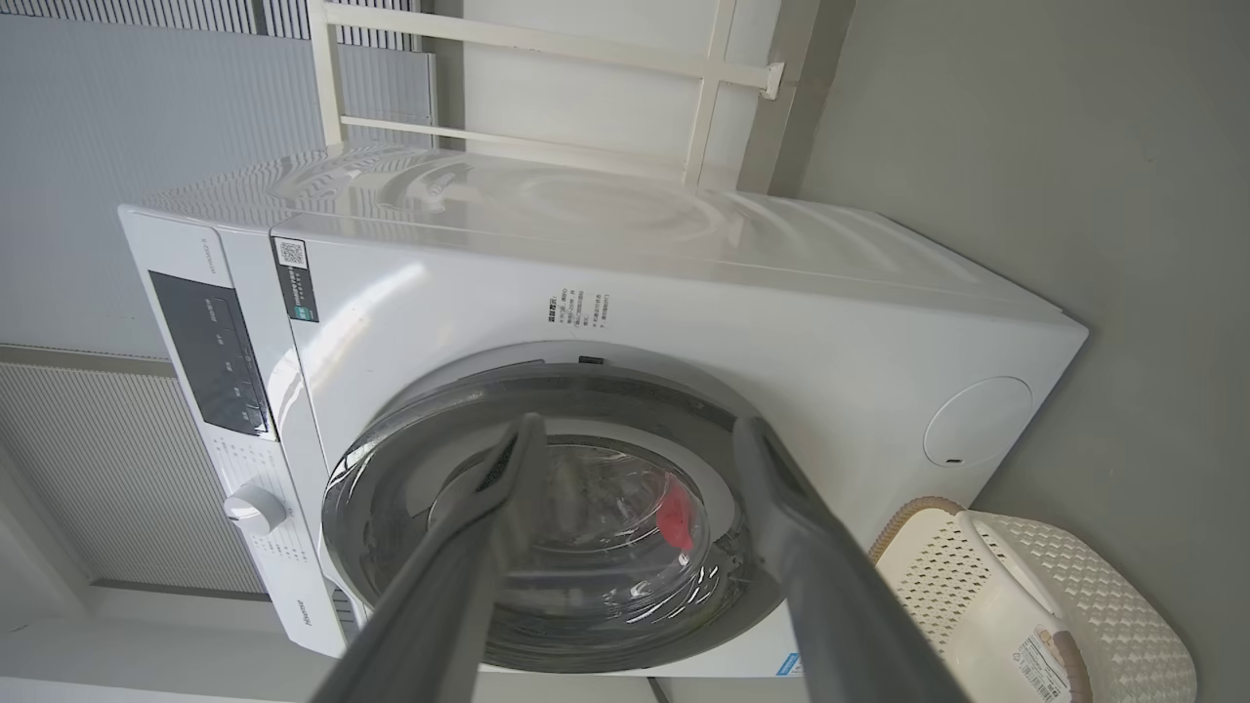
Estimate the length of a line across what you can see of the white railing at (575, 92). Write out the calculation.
Physical size ≈ 88.3 cm
Endpoints: (318, 92), (776, 92)
Size in pixels = 776 - 318 = 458 px
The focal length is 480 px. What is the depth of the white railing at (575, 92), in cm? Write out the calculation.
Distance = focal length · physical size / size in pixels = 480 · 88.3 / 458 = 92.5 cm
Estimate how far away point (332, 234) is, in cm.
31.4
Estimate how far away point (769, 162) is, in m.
1.009
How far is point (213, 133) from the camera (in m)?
0.917
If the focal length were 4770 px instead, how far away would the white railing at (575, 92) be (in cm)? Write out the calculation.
Distance = focal length · physical size / size in pixels = 4770 · 88.3 / 458 = 919.6 cm
